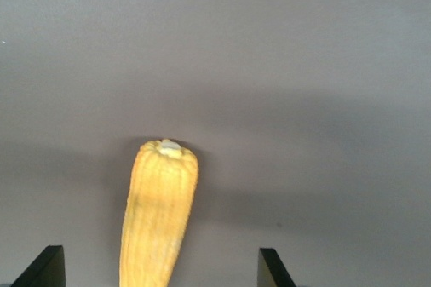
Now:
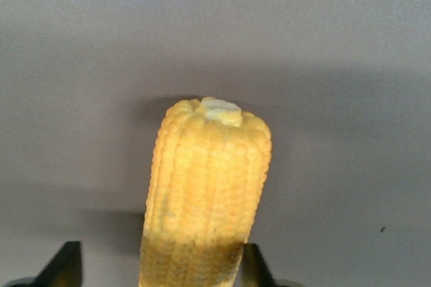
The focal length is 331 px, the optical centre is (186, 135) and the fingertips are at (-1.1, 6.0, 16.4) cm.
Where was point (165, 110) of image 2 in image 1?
[140, 146]
